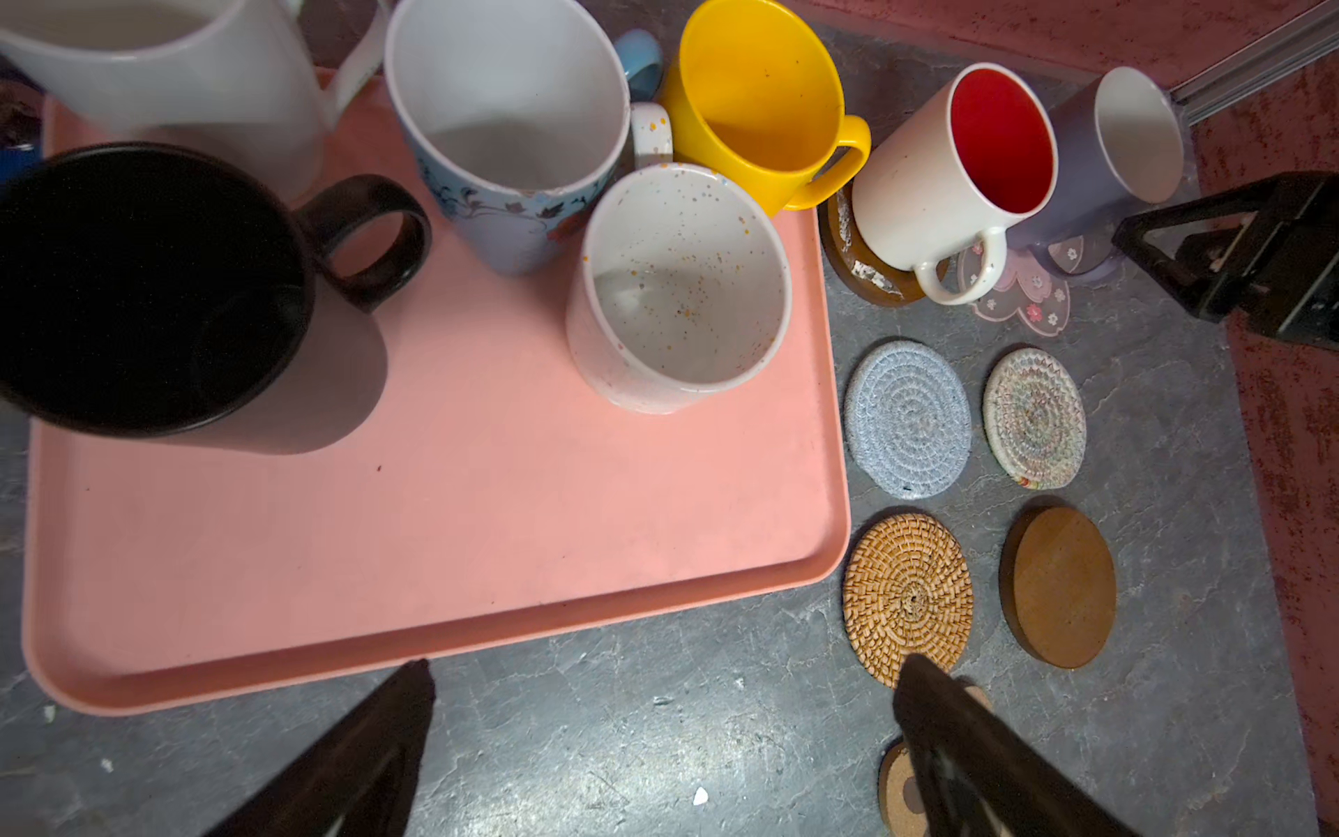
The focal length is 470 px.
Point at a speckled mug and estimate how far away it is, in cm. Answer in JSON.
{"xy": [681, 289], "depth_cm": 27.8}
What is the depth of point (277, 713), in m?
0.21
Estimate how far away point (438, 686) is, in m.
0.23
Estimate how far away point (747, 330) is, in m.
0.22
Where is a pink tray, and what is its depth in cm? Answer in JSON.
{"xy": [509, 513], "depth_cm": 24.7}
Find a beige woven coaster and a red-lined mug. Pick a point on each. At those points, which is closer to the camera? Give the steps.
Beige woven coaster: at (909, 582), depth ~ 31.7 cm
Red-lined mug: at (955, 178), depth ~ 25.3 cm
Compare the depths: 25.3 < 31.7
Closer: red-lined mug
